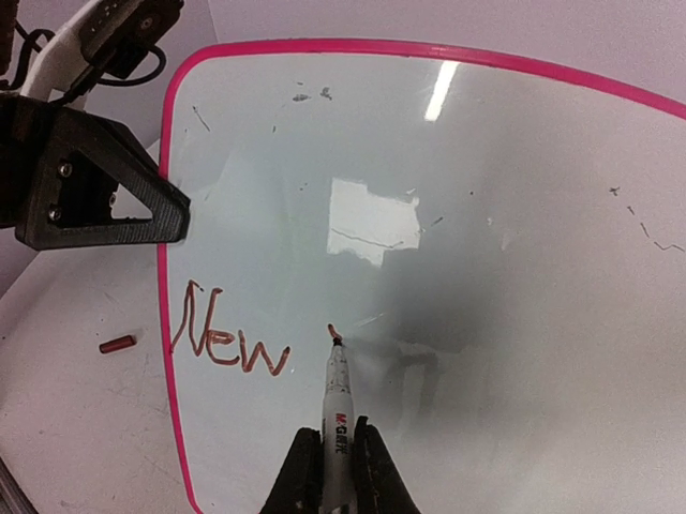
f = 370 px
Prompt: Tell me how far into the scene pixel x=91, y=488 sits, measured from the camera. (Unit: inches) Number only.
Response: 9.8

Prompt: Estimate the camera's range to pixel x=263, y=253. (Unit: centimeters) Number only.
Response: 14.9

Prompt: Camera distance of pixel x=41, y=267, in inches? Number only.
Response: 17.3

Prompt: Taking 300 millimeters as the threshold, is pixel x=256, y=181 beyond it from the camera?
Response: no

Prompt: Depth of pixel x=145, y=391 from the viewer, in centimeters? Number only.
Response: 31.3

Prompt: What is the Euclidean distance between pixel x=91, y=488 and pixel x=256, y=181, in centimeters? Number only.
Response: 33.3

